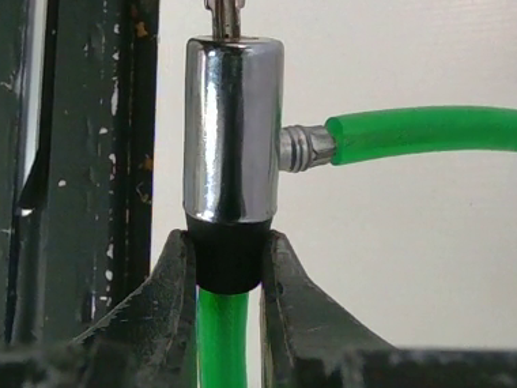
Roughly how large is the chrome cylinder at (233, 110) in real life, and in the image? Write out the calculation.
Physical span ≈ 3.9 cm
Edges: (231, 224), (235, 39)
Span in pixels = √((235 − 231)² + (224 − 39)²) = 185 px
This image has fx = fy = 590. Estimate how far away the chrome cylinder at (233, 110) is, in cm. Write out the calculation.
Distance = focal length × physical span / span in pixels = 590 × 3.9 / 185 = 12.4 cm
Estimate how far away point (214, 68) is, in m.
0.119
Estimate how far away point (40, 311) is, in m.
0.328
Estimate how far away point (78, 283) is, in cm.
32.8
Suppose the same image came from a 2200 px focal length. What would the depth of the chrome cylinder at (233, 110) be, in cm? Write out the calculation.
Distance = focal length × physical span / span in pixels = 2200 × 3.9 / 185 = 46.4 cm
